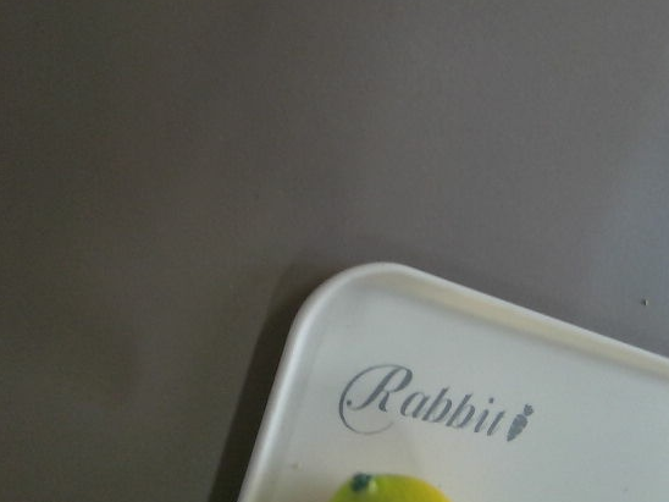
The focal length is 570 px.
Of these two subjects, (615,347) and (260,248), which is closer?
(260,248)

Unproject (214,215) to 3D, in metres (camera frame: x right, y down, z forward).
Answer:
(-0.043, -0.013, 0.204)

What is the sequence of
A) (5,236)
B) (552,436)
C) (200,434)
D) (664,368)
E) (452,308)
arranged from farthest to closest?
(664,368), (552,436), (452,308), (200,434), (5,236)

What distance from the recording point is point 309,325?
21.8cm

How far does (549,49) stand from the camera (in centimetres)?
24.8

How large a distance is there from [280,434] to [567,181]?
0.167m

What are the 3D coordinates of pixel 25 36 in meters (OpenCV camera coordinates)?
(-0.097, -0.067, 0.178)

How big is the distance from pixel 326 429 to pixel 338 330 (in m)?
0.040

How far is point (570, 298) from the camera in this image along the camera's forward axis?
10.38 inches

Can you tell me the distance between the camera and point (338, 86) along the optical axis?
0.706 feet

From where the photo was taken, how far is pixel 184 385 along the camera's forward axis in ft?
0.678

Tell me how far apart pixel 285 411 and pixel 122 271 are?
0.260 ft

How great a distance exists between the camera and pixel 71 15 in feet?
0.596

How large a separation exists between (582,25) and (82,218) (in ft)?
0.739

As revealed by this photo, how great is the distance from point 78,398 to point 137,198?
0.231 feet

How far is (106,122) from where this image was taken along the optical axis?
18.9cm

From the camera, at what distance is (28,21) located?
0.583 ft

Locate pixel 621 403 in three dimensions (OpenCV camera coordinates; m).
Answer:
(0.142, 0.075, 0.278)

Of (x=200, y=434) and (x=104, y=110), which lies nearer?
(x=104, y=110)

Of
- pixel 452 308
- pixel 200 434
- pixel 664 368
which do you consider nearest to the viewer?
pixel 200 434

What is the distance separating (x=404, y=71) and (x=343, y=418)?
0.461 ft

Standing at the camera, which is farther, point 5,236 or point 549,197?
point 549,197

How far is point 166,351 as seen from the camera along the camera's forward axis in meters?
0.203
